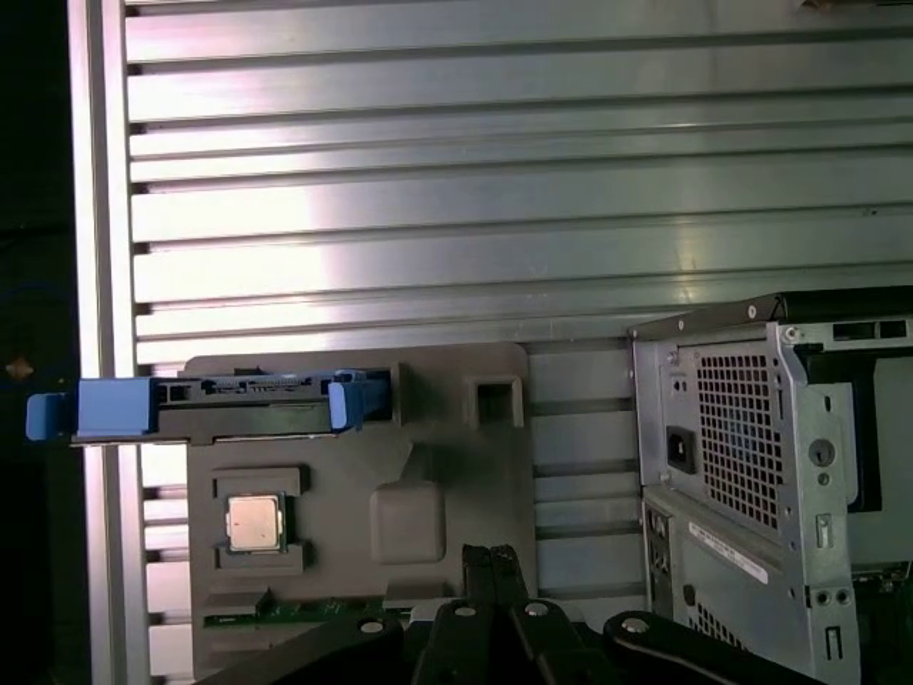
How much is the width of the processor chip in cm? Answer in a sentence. That'd be about 3.4 cm.
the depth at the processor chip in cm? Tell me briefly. Estimated at 33.9 cm.
